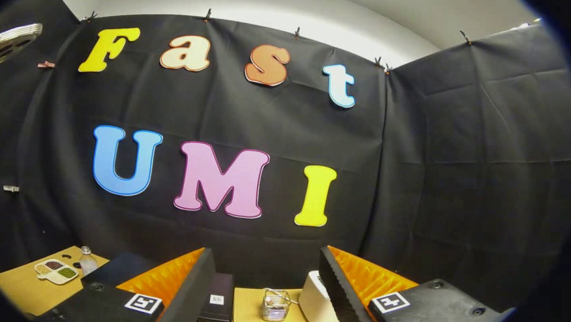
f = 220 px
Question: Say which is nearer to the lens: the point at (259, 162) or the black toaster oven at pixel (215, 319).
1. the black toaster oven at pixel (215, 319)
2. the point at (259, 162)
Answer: 1

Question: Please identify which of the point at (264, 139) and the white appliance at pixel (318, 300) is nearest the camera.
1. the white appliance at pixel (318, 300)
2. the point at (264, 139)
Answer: 1

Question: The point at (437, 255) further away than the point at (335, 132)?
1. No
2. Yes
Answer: 1

